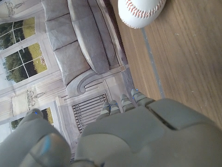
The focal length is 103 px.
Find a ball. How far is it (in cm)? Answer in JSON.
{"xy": [141, 11], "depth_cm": 14.5}
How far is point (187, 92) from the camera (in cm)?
16.4
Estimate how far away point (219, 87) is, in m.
0.11
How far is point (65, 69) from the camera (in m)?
0.56
